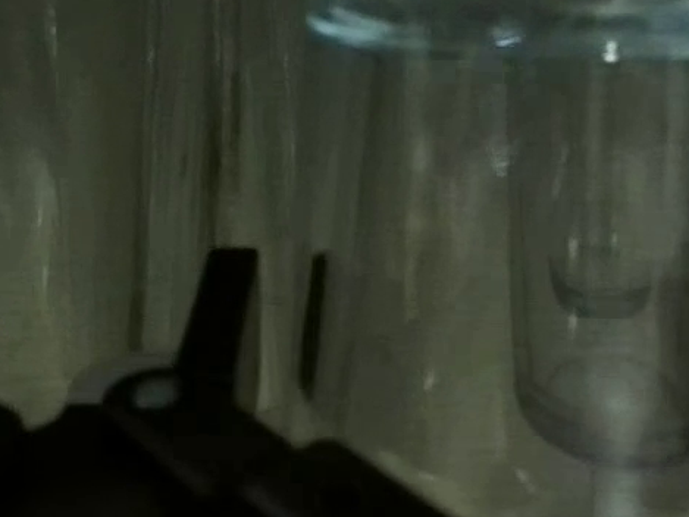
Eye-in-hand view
I'm trying to tell which is farther from the camera, the surface at (x=244, y=231) or the surface at (x=119, y=419). The surface at (x=244, y=231)
I want to know how far the surface at (x=63, y=132) is from the camera. 0.247 m
Could you work out the distance between the surface at (x=141, y=207) and the surface at (x=63, y=132)? 0.031 m
How far would I have to move to get from the surface at (x=244, y=231) to the surface at (x=109, y=319) in a straight line? 0.042 m
What distance separates the surface at (x=141, y=207) from the camera? 0.269 m
How far into the scene is the surface at (x=71, y=222), counting from the camera? 0.252 m
Give the depth of the surface at (x=109, y=319) relative to the camera. 0.263 m
Let me check the distance from the surface at (x=119, y=419) to the surface at (x=71, y=222). 0.147 m
